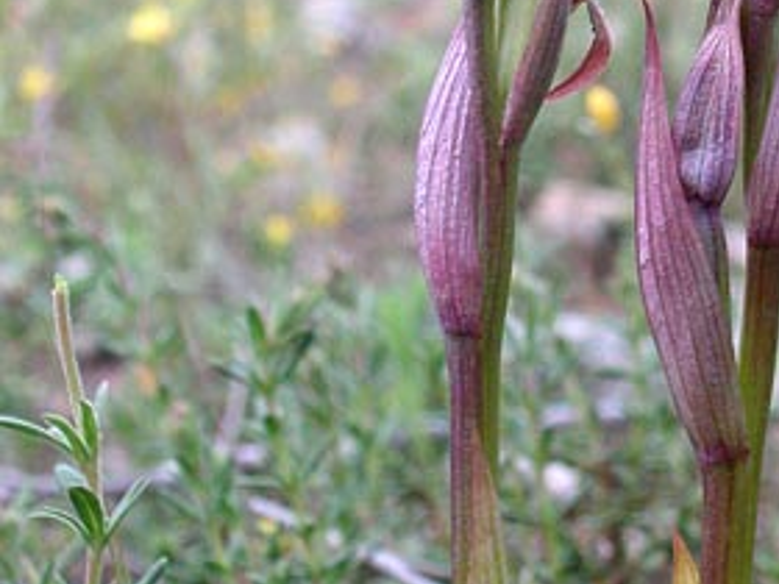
Operator: Say whether the orchid bud seen at (x=680, y=287) is located less than 0.23 metres from the camera that shot this. Answer in JSON.
Robot: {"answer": false}
Operator: Need the closer of the surface at (x=613, y=465) and the surface at (x=688, y=351) to the camera. Answer in JSON.
Robot: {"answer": "surface at (x=688, y=351)"}
Operator: how far is the surface at (x=613, y=465) from the orchid bud seen at (x=680, y=287) in real life
Answer in meters. Answer in JSON.
Robot: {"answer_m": 0.240}
Operator: What distance is the surface at (x=493, y=73) from the camera at, in meters? Answer in JSON.
Robot: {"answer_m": 0.389}
